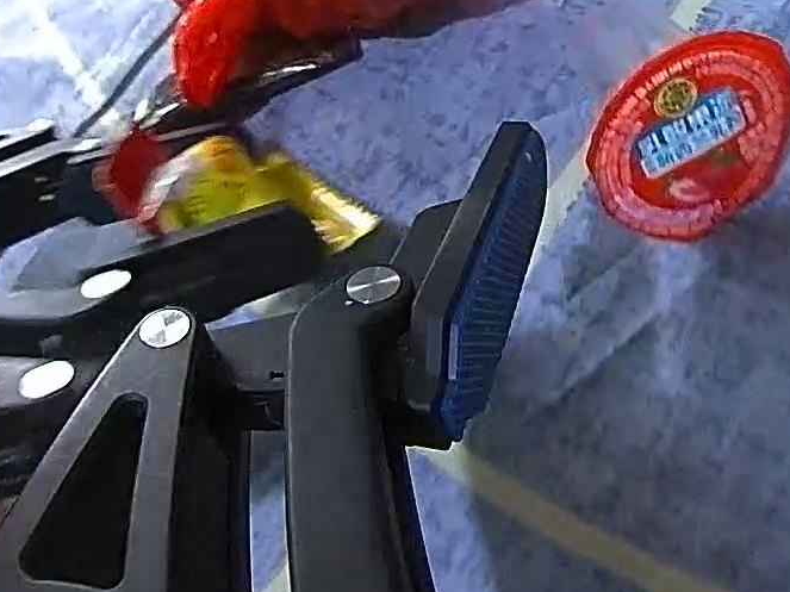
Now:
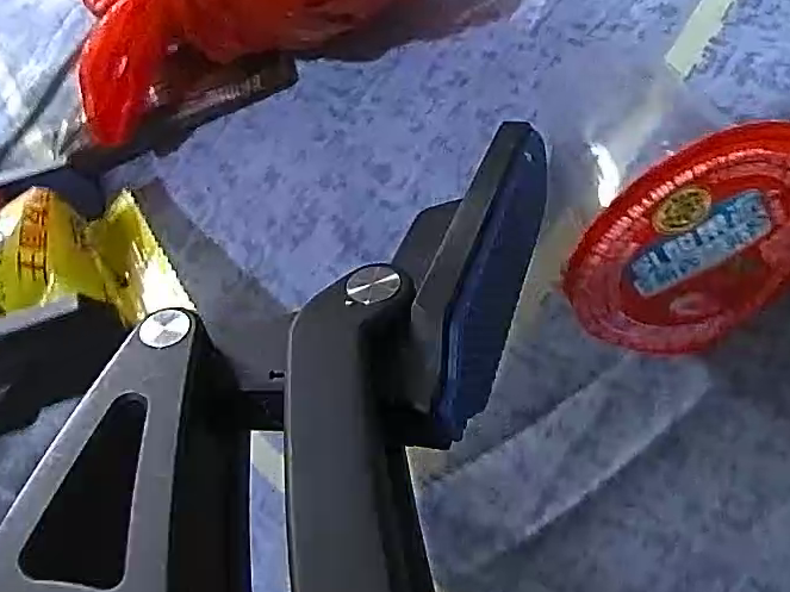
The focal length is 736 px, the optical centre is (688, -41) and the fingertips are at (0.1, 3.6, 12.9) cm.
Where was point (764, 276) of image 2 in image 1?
[743, 172]
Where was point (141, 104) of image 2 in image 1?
[227, 74]
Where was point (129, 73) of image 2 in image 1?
[219, 46]
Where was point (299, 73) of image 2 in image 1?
[364, 49]
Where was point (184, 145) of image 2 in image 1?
[262, 110]
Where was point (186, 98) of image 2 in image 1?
[266, 69]
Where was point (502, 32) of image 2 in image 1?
[536, 9]
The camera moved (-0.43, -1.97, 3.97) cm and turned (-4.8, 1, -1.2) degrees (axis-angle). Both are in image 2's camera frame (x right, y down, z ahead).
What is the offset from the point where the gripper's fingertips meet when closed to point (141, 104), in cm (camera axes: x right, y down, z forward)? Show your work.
Match in image 1: (227, 74)
Lens distortion: too large to triangulate
Depth by eye ≈ 13.3 cm
Right of the camera ≈ -12.7 cm
Down from the camera ≈ 3.3 cm
Offset = (right, down, depth) - fingertips = (-12.7, 3.3, 13.3) - (0.1, 3.6, 12.9) = (-12.8, -0.3, 0.4) cm
Between the fingers? no
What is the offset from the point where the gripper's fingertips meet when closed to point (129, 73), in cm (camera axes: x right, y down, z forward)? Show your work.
Match in image 1: (219, 46)
Lens distortion: too large to triangulate
Depth by eye ≈ 12.9 cm
Right of the camera ≈ -12.6 cm
Down from the camera ≈ 2.6 cm
Offset = (right, down, depth) - fingertips = (-12.6, 2.6, 12.9) - (0.1, 3.6, 12.9) = (-12.7, -1.0, 0.0) cm
Between the fingers? no
